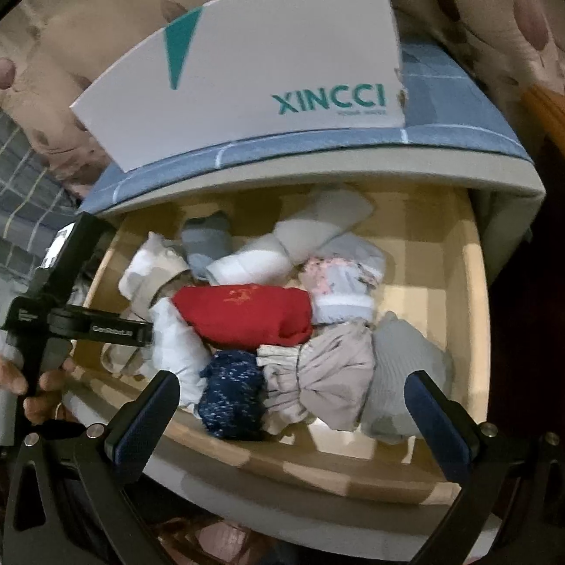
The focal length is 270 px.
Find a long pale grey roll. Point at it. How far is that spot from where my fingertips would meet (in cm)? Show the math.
Where the fingertips would meet: pixel (295, 368), depth ≈ 12.9 cm
Long pale grey roll: pixel (320, 377), depth ≈ 19.5 cm
Ahead = object depth - fingertip depth = 19.5 - 12.9 = 6.6 cm
Right of the fingertips ≈ 2.0 cm
Down from the fingertips ≈ 2.6 cm
Total distance = sqrt(ahead^2 + right^2 + down^2) = sqrt(6.6^2 + 2.0^2 + 2.6^2) = 7.4 cm
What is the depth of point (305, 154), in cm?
15.2
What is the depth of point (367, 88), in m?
0.118
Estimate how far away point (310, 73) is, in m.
0.117
